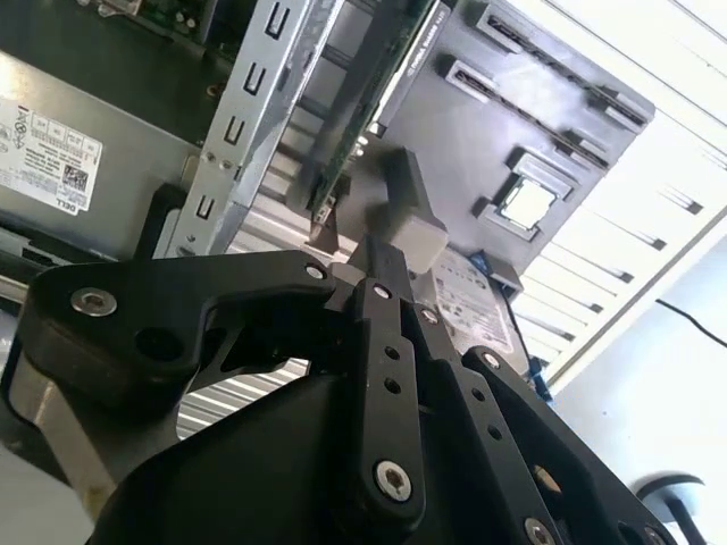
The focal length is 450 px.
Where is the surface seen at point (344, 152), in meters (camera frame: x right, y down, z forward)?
(-0.011, -0.074, 0.281)

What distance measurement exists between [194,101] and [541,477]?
23.6 cm

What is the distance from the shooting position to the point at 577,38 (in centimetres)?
31.1

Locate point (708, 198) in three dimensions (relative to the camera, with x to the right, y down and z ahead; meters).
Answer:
(0.290, -0.062, 0.373)

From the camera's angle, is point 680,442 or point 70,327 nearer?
point 70,327

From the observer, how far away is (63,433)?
66 mm

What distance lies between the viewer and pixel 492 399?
0.302 feet

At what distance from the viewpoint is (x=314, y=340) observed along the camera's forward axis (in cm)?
11.1

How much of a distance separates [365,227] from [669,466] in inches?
78.69

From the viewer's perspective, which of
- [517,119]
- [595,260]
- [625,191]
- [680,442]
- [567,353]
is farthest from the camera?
[680,442]

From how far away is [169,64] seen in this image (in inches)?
10.58

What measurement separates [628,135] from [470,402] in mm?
337

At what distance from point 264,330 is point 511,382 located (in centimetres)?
6.0

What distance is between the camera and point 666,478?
1799 millimetres

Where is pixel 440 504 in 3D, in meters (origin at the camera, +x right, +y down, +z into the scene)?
(0.012, 0.036, 0.069)

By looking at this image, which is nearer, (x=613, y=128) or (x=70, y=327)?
(x=70, y=327)

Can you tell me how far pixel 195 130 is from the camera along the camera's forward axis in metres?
0.210

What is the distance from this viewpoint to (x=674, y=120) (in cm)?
34.1

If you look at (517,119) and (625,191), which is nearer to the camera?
(517,119)

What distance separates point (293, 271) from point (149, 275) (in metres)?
0.033

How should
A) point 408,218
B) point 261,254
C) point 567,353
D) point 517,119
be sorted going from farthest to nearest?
point 567,353 > point 517,119 > point 408,218 > point 261,254

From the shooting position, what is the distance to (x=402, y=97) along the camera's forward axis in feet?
0.855

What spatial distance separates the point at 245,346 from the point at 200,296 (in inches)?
0.93
